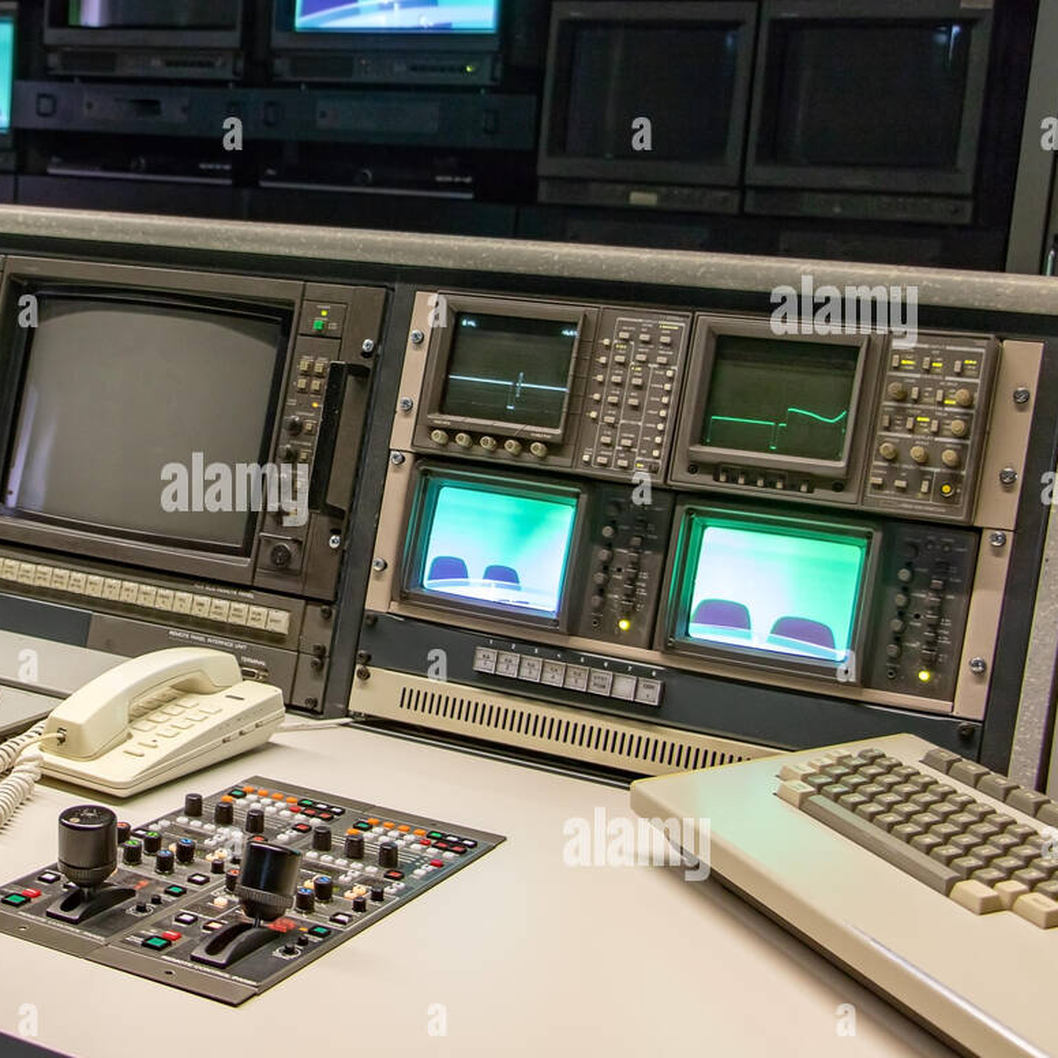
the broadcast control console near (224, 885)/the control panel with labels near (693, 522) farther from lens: the control panel with labels
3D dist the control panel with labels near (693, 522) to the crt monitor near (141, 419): 0.49m
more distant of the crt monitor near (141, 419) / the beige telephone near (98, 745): the crt monitor
